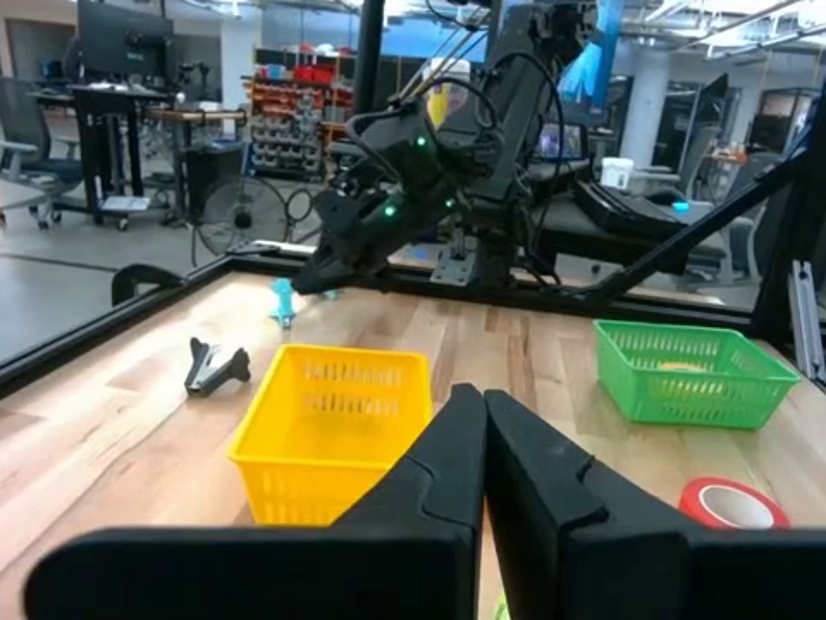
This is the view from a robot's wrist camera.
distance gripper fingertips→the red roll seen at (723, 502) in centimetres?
33.8 cm.
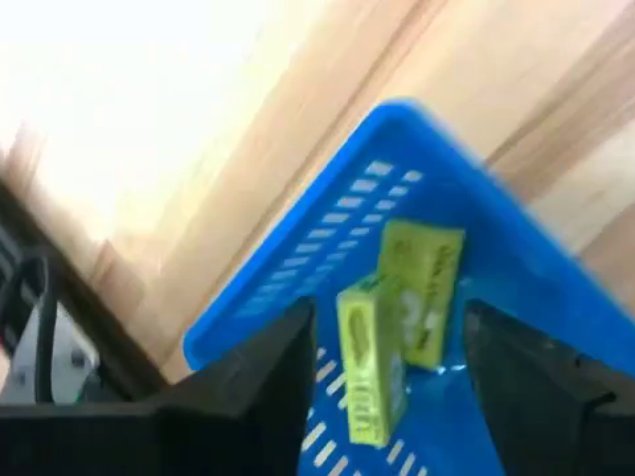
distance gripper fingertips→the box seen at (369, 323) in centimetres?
4.3 cm.
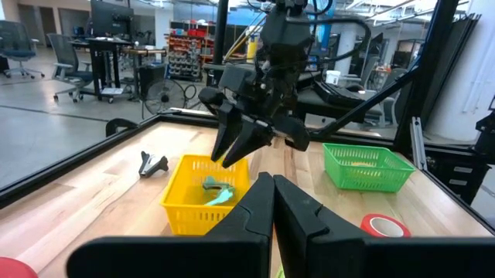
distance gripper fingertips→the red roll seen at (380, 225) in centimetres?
34.0 cm.
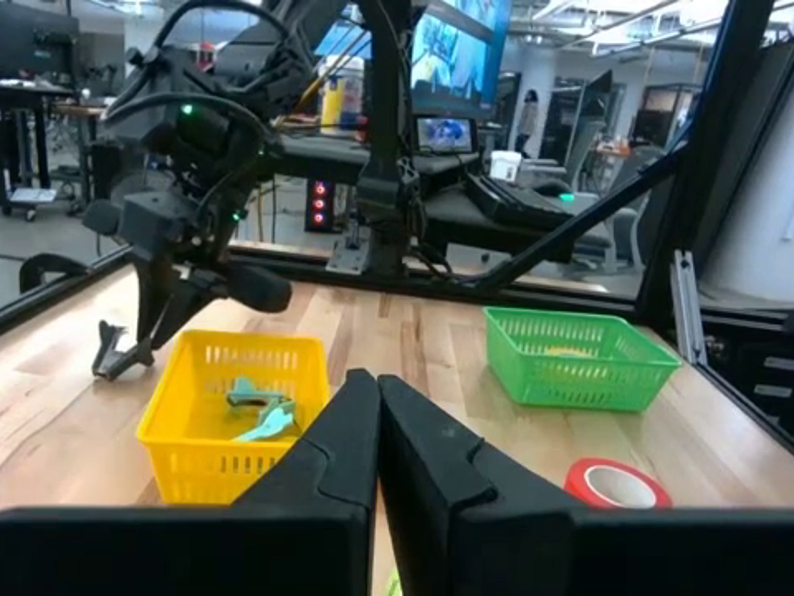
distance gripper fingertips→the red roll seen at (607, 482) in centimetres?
33.8 cm.
